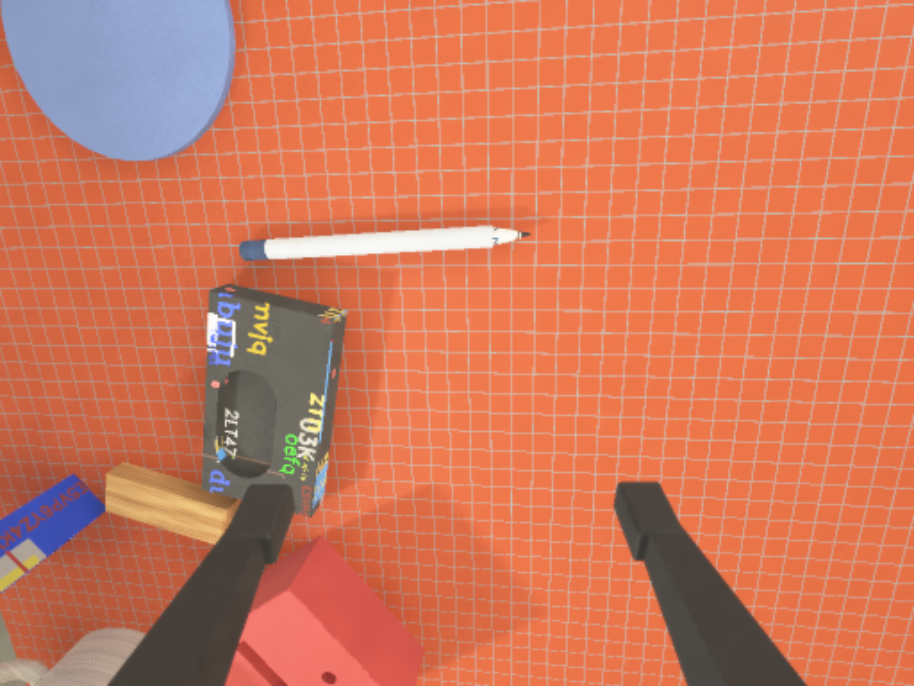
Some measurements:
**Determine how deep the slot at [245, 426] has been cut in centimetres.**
0.5 cm

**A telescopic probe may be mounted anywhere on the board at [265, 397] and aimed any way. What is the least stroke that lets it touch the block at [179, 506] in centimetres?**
0.9 cm

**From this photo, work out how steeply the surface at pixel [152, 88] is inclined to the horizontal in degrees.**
0°

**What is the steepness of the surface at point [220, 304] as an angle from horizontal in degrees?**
1°

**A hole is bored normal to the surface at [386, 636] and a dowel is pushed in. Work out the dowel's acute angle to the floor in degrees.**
0°

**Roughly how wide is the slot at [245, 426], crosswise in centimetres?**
2.7 cm

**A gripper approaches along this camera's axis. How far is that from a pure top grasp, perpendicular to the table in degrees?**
19°

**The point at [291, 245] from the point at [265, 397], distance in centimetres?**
7.0 cm

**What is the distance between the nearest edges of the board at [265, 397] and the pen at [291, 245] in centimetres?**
1.3 cm

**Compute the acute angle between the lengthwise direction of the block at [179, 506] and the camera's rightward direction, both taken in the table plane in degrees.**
14°

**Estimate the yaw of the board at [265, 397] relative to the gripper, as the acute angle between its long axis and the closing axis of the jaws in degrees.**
79°

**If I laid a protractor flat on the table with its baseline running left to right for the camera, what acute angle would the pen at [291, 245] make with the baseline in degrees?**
4°

